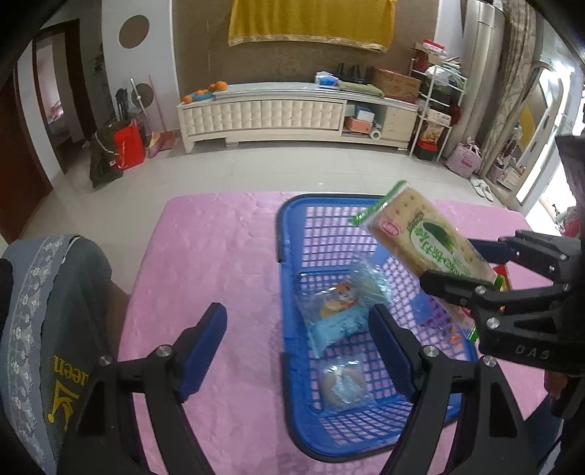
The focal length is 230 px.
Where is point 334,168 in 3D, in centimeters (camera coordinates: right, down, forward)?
(23.7, -48.5, 133.0)

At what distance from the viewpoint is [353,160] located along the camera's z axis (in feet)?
4.61

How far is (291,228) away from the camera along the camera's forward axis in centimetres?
26.5

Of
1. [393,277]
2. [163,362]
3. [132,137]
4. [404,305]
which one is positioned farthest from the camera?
[132,137]

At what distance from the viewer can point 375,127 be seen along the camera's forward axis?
1438 mm

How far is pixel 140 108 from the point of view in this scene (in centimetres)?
125.0

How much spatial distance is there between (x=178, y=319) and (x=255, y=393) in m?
0.15

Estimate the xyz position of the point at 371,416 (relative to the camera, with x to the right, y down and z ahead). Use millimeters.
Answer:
(83, 190, 186)

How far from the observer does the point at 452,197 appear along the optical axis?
1.29 meters

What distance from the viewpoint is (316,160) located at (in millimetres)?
1375

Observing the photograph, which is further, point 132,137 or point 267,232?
point 132,137

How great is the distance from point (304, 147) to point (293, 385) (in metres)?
1.56

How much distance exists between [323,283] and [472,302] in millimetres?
252

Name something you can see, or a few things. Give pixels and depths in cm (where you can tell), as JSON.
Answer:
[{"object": "crumpled clear packet", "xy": [369, 281]}, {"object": "light blue packet", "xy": [339, 325], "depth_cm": 25.7}, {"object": "blue plastic basket", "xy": [288, 234]}, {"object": "clear-wrapped round snack", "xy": [343, 384]}, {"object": "cream cabinet", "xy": [277, 117], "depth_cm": 132.3}]

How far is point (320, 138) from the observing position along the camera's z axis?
146.8 centimetres

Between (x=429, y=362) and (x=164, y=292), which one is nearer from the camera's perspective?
(x=429, y=362)

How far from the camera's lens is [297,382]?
14.1 cm

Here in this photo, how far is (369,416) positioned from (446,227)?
212 mm
